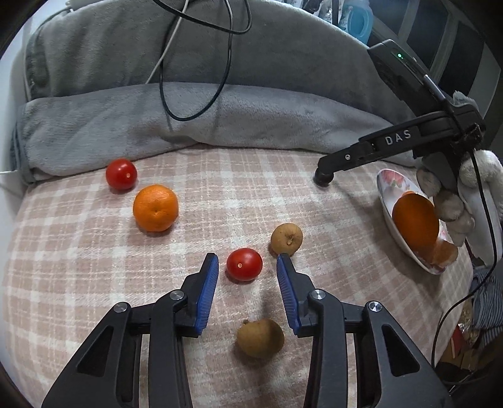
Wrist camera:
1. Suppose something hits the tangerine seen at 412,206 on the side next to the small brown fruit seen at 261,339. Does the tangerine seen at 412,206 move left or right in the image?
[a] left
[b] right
[b]
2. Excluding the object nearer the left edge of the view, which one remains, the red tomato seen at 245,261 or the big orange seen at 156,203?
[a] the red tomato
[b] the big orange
[a]
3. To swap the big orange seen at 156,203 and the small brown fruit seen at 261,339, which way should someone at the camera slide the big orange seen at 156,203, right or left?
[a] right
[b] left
[a]
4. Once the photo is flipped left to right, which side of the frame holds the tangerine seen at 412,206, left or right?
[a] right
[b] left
[b]
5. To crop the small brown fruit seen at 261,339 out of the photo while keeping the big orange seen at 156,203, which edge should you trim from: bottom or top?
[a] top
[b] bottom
[b]
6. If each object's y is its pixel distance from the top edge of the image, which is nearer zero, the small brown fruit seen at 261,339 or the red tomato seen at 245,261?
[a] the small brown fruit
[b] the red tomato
[b]
